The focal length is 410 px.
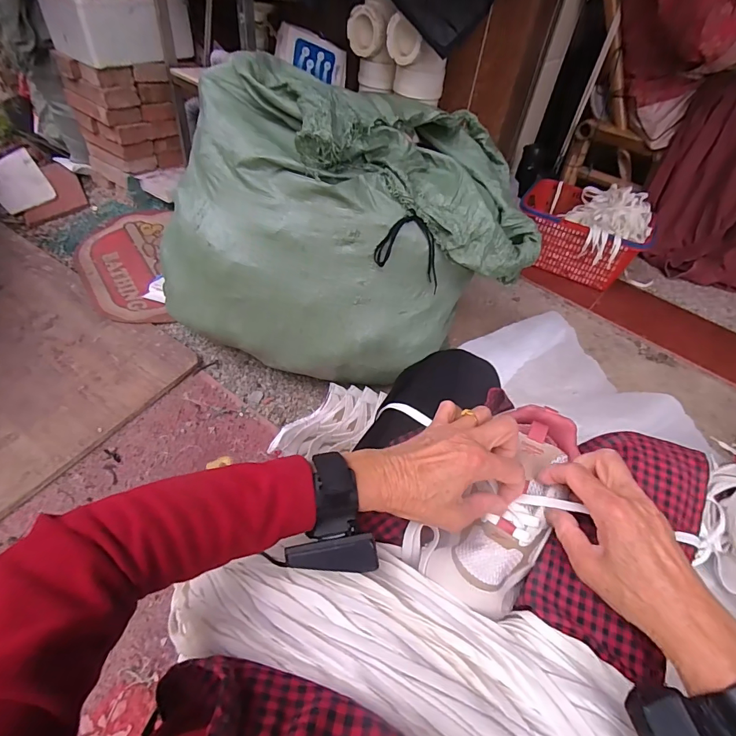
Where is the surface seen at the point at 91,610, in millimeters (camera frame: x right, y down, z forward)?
(-150, 132, 225)

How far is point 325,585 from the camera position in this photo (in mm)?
340

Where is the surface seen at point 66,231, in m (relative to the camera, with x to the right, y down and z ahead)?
(-0.958, -0.435, 1.316)

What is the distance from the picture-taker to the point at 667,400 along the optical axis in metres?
0.83

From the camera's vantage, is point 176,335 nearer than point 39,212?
Yes

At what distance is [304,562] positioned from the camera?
322 mm

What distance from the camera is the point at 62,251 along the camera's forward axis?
1257 millimetres

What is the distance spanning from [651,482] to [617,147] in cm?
120.1

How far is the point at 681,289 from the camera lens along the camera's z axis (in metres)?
1.17

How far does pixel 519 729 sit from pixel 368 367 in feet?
2.10

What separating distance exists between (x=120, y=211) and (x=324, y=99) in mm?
1022

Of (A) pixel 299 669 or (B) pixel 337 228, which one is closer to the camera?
(A) pixel 299 669

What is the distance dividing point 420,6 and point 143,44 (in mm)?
855

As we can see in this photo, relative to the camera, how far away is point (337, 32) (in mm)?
1016

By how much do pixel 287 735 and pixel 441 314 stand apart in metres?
0.74

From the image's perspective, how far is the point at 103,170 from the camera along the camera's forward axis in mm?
1412

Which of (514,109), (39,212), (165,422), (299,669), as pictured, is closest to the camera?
(299,669)

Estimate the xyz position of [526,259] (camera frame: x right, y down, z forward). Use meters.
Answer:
(0.289, -0.198, 0.757)

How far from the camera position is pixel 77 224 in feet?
4.39

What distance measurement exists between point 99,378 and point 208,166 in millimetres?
532

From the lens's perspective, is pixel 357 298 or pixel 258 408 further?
pixel 258 408

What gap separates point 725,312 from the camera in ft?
3.65

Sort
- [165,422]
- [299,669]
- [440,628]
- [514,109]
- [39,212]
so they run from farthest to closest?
[39,212]
[514,109]
[165,422]
[440,628]
[299,669]
